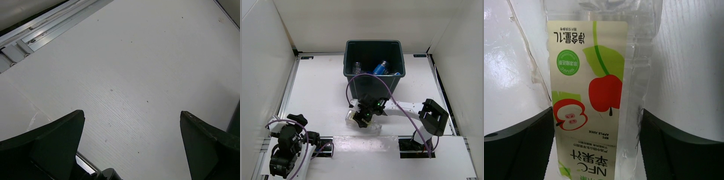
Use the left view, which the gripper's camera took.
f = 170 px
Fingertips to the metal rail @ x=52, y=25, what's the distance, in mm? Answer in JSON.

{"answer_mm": 317}

